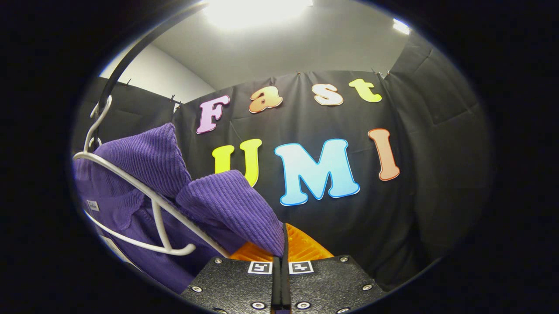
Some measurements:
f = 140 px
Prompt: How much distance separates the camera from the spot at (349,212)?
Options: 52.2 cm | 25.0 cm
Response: 52.2 cm

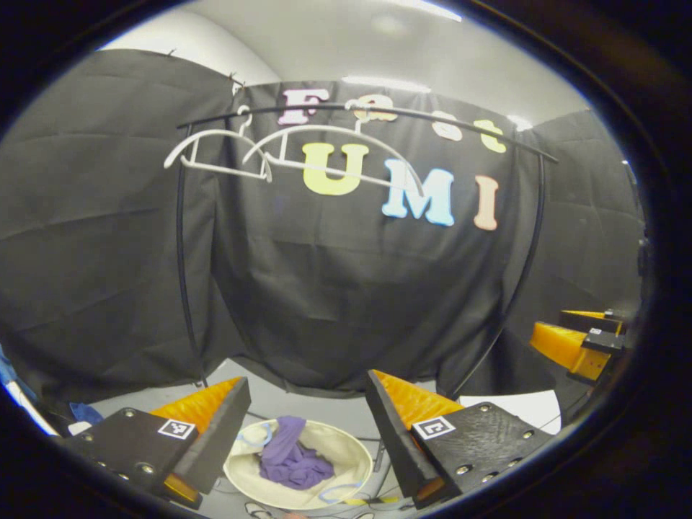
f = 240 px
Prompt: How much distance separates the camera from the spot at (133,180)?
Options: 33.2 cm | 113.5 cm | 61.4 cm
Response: 61.4 cm

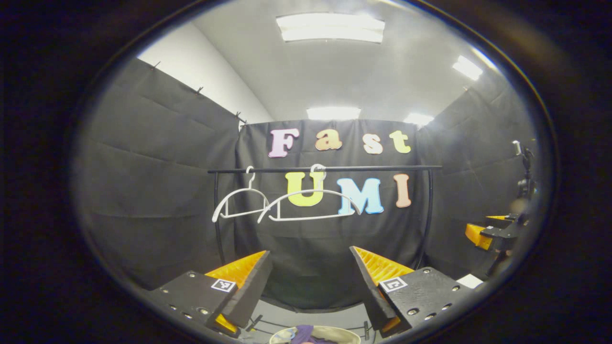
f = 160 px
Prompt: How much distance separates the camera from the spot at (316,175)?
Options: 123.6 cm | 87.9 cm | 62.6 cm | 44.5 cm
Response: 123.6 cm

